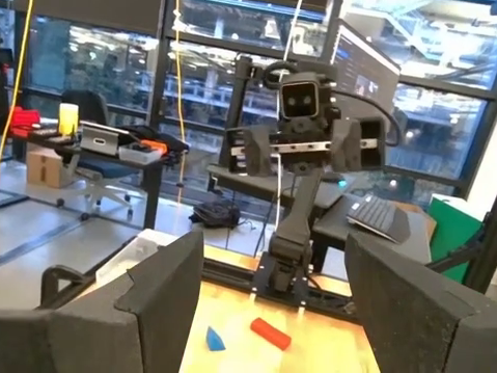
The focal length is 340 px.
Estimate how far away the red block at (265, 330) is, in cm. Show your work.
Real size ~ 8.0 cm
Opposite edges: (252, 322), (289, 345)
Size in the image = sqrt((289 - 252)**2 + (345 - 322)**2) = 44 px
Depth = focal length * real size / size in the image = 340 * 8.0 / 44 = 61.8 cm
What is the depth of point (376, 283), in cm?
8.4
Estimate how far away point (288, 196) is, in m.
1.097
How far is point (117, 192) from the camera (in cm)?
334.6
